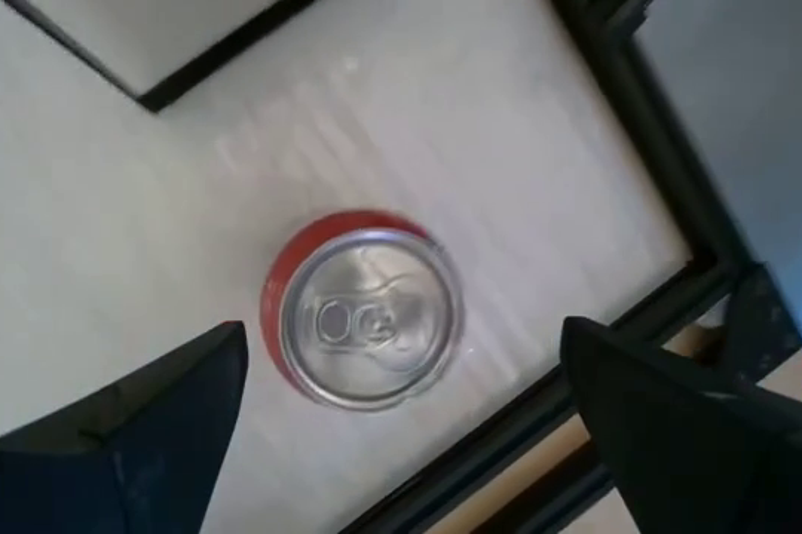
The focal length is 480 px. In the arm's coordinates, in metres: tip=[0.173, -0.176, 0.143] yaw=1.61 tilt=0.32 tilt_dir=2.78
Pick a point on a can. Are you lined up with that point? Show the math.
Can: pixel (363, 298)
Spot straight below the gripper: (381, 321)
Error right in the image ~ -0.006 m
Error up in the image ~ 0.006 m
Image right, in the arm's axes = (cos(yaw), sin(yaw)) = (cos(1.61), sin(1.61)) = (-0.039, 0.999)
Image up, in the arm's axes = (-sin(yaw), cos(yaw)) = (-0.999, -0.039)
Move = error right * image right + error up * image up = -0.006 * (-0.039, 0.999) + 0.006 * (-0.999, -0.039) = (-0.006, -0.006) m
New position = tip + move = (0.173, -0.176) + (-0.006, -0.006) = (0.167, -0.182) m
Length of the move = sqrt((-0.006)**2 + (-0.006)**2) = 0.008 m
Lined up (within 0.02 m)? 0.008 < 0.02, so yes
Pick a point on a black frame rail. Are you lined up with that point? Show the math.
Black frame rail: pixel (722, 272)
Spot straight below the gripper: (381, 321)
Error right in the image ~ 0.231 m
Error up in the image ~ 0.004 m
Image right, in the arm's axes = (cos(yaw), sin(yaw)) = (cos(1.61), sin(1.61)) = (-0.039, 0.999)
Image up, in the arm's axes = (-sin(yaw), cos(yaw)) = (-0.999, -0.039)
Move = error right * image right + error up * image up = 0.231 * (-0.039, 0.999) + 0.004 * (-0.999, -0.039) = (-0.013, 0.231) m
New position = tip + move = (0.173, -0.176) + (-0.013, 0.231) = (0.160, 0.055) m
Length of the move = sqrt((-0.013)**2 + 0.231**2) = 0.231 m
Lined up (within 0.02 m)? 0.231 >= 0.02, so no
